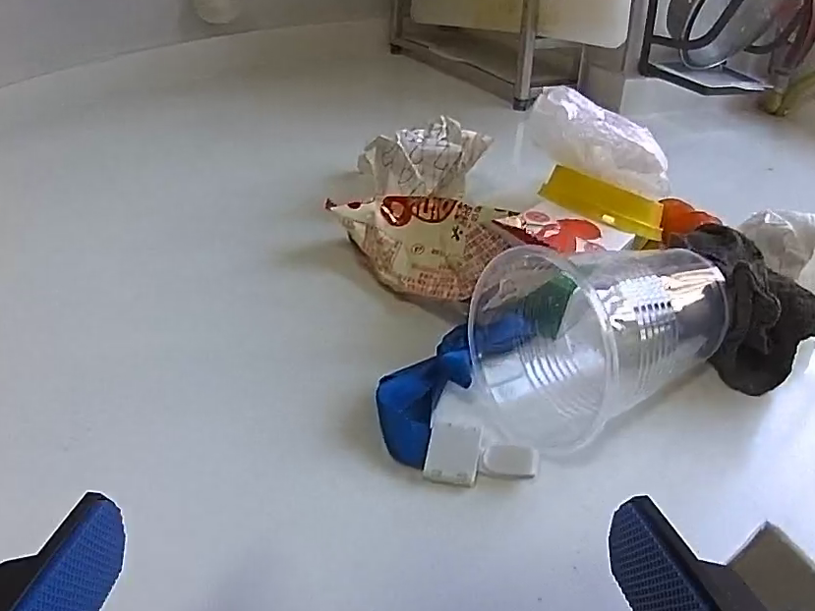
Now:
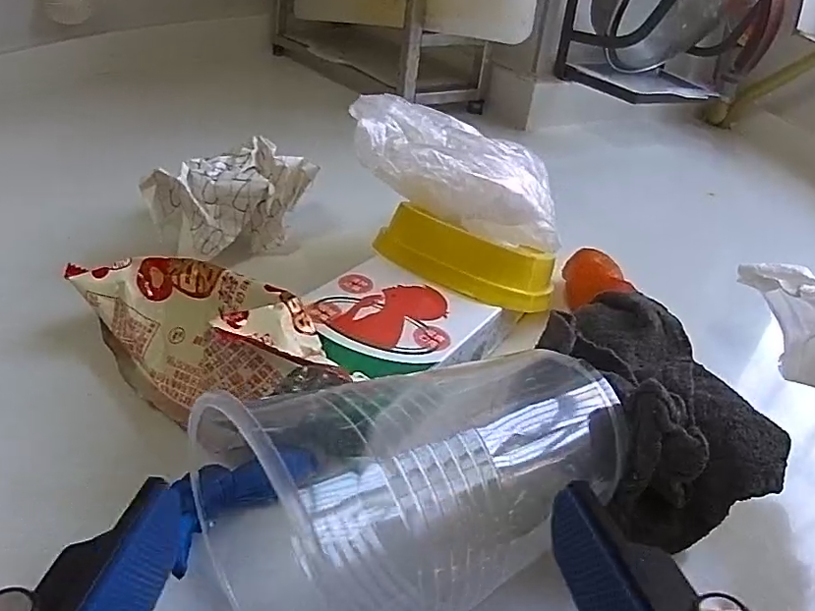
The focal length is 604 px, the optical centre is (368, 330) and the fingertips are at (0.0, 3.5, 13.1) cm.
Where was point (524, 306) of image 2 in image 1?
[648, 234]
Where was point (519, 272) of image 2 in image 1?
[645, 211]
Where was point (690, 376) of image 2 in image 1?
[763, 270]
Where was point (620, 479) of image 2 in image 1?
[727, 330]
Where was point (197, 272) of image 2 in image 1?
[432, 205]
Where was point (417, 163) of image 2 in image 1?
[596, 130]
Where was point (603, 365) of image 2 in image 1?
[711, 259]
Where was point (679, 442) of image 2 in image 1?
[762, 300]
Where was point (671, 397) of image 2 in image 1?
[754, 276]
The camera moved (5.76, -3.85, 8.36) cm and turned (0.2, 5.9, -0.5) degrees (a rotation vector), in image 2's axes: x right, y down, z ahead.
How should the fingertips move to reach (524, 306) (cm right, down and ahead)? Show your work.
In image 1: (648, 234)
Lens distortion: too large to triangulate
Depth ≈ 21.3 cm
Right of the camera = (x - centre x) * depth / focal length = (524 - 368) * 21.3 / 604 = 5.5 cm
Down from the camera = (y - centre y) * depth / focal length = (306 - 330) * 21.3 / 604 = -0.8 cm
From the fingertips = (right, down, depth) - fingertips = (5.5, -0.8, 21.3) - (0.0, 3.5, 13.1) = (5.5, -4.3, 8.2) cm
Between the fingers? no
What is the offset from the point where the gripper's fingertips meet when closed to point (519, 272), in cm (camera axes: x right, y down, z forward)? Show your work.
In image 1: (645, 211)
Lens distortion: too large to triangulate
Depth ≈ 21.0 cm
Right of the camera ≈ 5.4 cm
Down from the camera ≈ -2.1 cm
From the fingertips = (right, down, depth) - fingertips = (5.4, -2.1, 21.0) - (0.0, 3.5, 13.1) = (5.4, -5.6, 7.9) cm
Between the fingers? no
